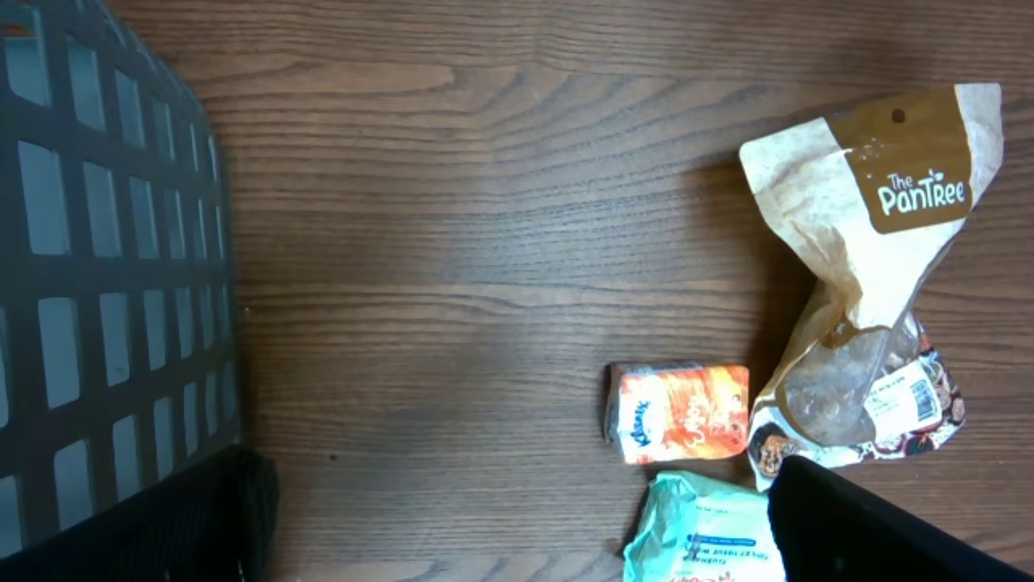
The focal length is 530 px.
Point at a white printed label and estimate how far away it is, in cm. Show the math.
Pixel: (902, 404)
Edges: (890, 374), (912, 431)
Span in pixels = sqrt((912 - 890)^2 + (431 - 374)^2) = 61 px
Physical span ≈ 3.6 cm
Distance = focal length * physical span / span in pixels = 530 * 3.6 / 61 = 31.3 cm
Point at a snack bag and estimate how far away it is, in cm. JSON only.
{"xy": [870, 178], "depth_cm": 24.7}
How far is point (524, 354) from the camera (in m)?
0.307
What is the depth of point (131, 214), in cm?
16.4
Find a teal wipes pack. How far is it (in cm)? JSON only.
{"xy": [701, 542], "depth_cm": 29.4}
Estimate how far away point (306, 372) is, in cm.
29.4
